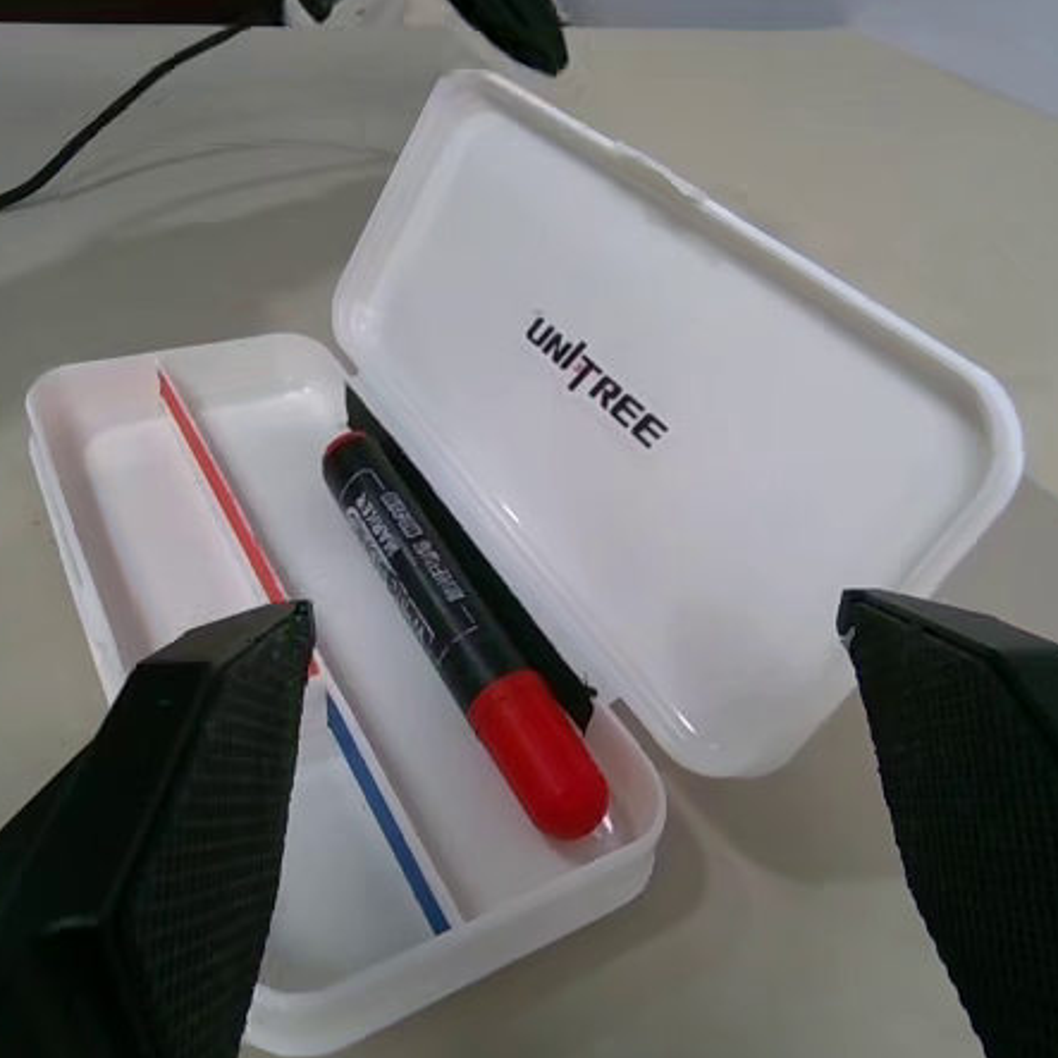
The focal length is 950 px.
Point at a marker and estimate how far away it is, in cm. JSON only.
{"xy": [514, 715], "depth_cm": 16.6}
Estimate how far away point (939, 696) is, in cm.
8.2
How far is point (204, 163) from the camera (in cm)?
37.2
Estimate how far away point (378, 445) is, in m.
0.219
